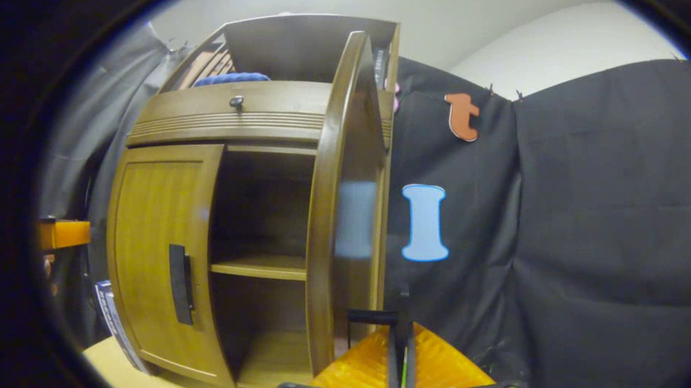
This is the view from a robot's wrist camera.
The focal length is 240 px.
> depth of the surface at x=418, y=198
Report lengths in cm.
76.9 cm
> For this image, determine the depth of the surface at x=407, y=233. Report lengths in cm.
73.6 cm
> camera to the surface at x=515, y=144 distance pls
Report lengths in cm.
90.8 cm
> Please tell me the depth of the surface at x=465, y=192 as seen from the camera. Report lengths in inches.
31.8 in
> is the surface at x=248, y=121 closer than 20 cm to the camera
No
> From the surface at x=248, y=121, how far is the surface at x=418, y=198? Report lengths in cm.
59.8 cm
